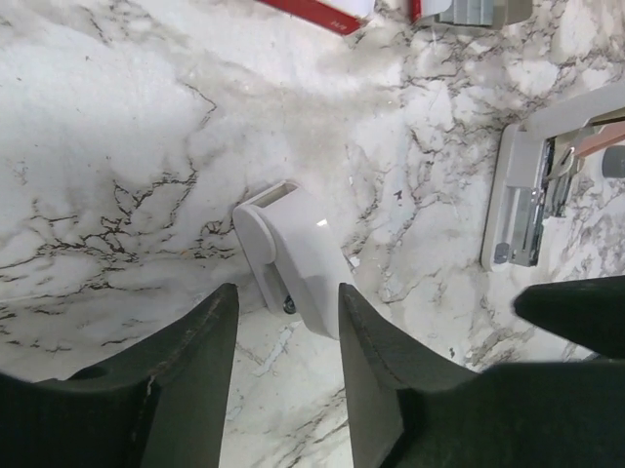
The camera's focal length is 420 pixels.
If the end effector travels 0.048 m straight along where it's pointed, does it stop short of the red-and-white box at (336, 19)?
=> Yes.
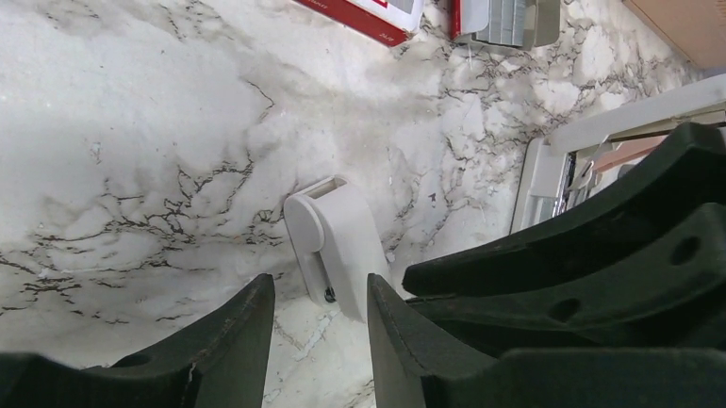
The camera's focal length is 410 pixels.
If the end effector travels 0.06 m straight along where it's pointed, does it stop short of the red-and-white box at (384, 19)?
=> Yes.
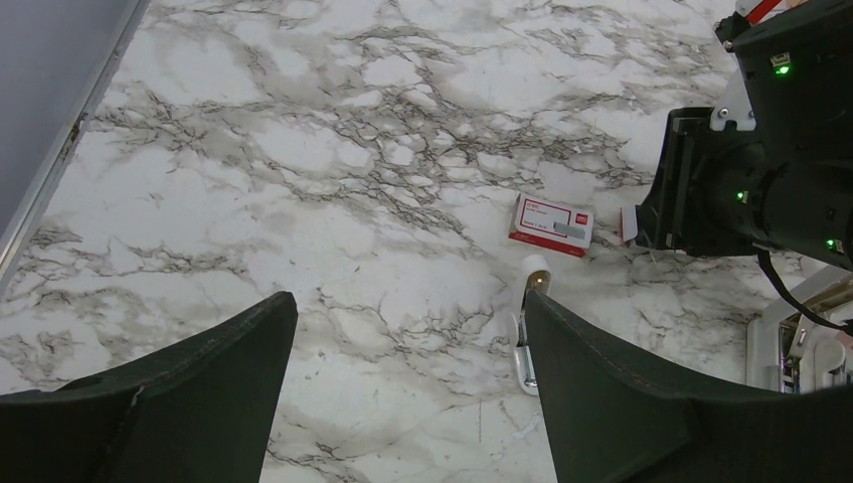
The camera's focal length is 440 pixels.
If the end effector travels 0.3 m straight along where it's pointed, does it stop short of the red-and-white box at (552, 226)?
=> No.
